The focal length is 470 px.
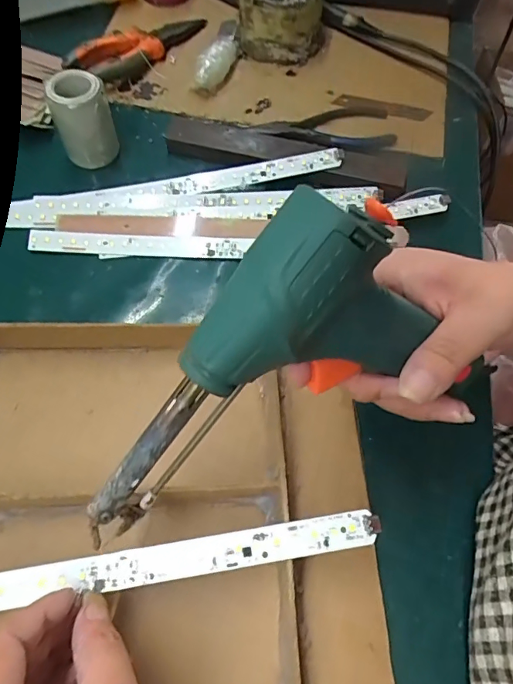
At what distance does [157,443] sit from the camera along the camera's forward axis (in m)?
0.20

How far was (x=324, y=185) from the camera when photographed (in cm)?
40.0

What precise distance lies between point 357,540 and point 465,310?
129 millimetres

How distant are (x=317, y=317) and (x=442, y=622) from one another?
20.6 cm

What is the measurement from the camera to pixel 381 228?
178mm

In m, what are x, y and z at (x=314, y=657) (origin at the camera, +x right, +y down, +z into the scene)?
(0.031, 0.169, 0.249)

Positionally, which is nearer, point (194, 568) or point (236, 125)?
point (194, 568)

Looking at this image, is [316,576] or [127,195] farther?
[127,195]

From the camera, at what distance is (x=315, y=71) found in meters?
0.50

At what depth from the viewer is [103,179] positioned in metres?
0.42

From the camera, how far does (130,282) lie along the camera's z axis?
36.2 cm

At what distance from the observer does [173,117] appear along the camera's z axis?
1.462 ft

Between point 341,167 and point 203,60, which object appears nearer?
point 341,167

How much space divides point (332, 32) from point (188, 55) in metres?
0.16

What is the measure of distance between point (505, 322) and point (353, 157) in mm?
260

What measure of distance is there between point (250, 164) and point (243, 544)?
1.013 feet

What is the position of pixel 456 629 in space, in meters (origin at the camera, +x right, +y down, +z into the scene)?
(0.112, 0.161, 0.261)

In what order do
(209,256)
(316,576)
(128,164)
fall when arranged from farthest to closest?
(128,164) > (209,256) > (316,576)

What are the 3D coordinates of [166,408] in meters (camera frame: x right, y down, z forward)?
(-0.038, 0.028, 0.198)

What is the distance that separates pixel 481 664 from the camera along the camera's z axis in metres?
0.21

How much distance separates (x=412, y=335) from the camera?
212 millimetres

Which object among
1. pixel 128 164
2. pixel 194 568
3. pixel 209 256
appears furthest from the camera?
pixel 128 164

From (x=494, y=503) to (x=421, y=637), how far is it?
0.282ft
